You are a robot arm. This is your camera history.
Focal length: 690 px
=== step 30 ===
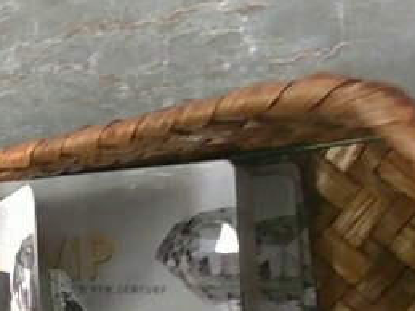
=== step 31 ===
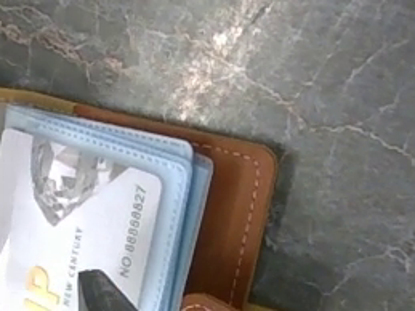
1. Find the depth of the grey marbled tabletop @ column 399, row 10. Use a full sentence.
The range from the camera to the grey marbled tabletop @ column 399, row 10 is 6.6 inches.
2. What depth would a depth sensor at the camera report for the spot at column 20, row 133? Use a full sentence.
The camera is separated from the spot at column 20, row 133 by 7.5 inches.
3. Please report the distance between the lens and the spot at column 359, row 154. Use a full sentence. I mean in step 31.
From where the picture was taken, the spot at column 359, row 154 is about 6.8 inches away.
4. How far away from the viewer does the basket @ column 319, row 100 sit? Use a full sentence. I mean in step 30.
The basket @ column 319, row 100 appears at a camera distance of 4.7 inches.
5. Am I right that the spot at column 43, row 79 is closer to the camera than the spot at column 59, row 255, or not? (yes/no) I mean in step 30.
No
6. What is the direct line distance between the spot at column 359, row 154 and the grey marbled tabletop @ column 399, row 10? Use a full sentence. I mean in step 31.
The real-world distance between the spot at column 359, row 154 and the grey marbled tabletop @ column 399, row 10 is approximately 1.3 inches.
